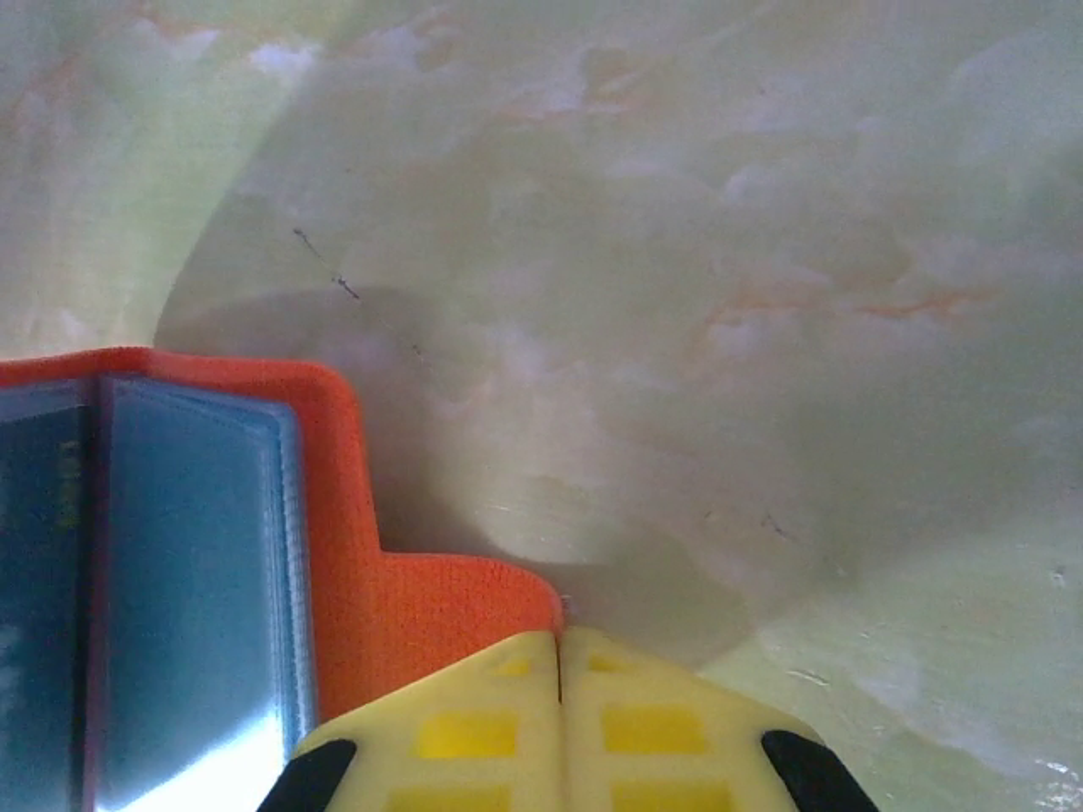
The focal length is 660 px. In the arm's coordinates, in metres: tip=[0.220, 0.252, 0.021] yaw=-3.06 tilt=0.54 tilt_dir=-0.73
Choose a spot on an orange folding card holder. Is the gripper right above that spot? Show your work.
Orange folding card holder: pixel (396, 616)
Where the gripper would land: (583, 637)
Error right in the image ≈ -0.028 m
Error up in the image ≈ 0.004 m
Image right, in the arm's axes = (cos(yaw), sin(yaw)) = (cos(-3.06), sin(-3.06)) = (-0.997, -0.082)
Image up, in the arm's axes = (-sin(yaw), cos(yaw)) = (0.082, -0.997)
Move = error right · image right + error up · image up = -0.028 · (-0.997, -0.082) + 0.004 · (0.082, -0.997) = (0.028, -0.002) m
New position = tip + move = (0.220, 0.252) + (0.028, -0.002) = (0.248, 0.250) m
Distance to move = √(0.028² + (-0.002)²) = 0.028 m
Lined up (within 0.02 m)? 0.028 ≥ 0.02, so no
